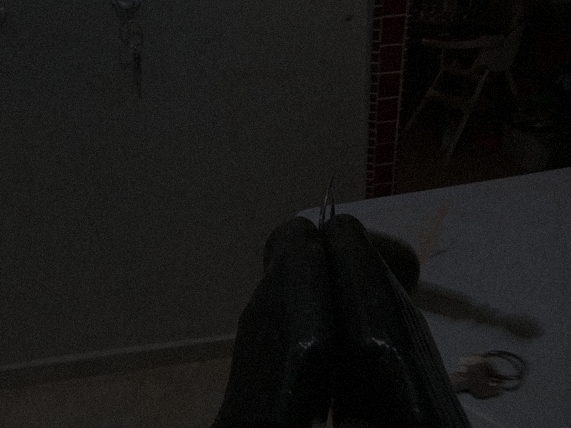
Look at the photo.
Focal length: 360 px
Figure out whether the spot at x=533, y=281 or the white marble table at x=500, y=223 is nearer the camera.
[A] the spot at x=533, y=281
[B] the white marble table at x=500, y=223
A
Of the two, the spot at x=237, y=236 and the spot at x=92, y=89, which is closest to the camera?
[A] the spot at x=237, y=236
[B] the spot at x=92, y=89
B
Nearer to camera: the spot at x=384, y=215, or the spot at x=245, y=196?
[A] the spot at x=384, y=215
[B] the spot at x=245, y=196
A
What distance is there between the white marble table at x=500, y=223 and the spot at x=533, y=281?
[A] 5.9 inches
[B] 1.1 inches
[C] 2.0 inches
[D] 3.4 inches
D
